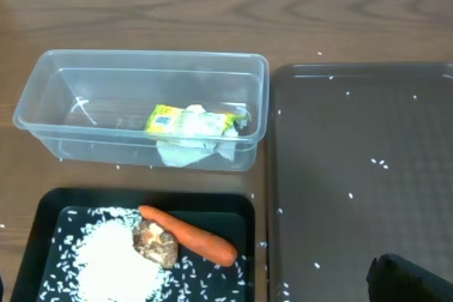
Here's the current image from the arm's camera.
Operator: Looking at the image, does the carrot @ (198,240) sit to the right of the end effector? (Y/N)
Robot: Y.
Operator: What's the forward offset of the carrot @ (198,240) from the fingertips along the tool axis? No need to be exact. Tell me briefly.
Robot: Around 11 in to go.
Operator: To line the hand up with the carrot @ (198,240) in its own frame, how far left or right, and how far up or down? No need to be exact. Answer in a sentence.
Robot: Shift 1 in to the right and 9 in down.
